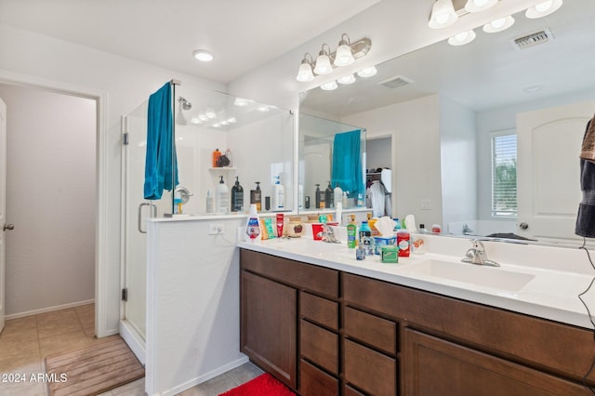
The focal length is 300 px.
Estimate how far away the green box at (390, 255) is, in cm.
138.0
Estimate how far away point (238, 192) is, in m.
2.465
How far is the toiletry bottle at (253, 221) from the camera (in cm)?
202.1
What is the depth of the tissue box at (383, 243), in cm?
152.7
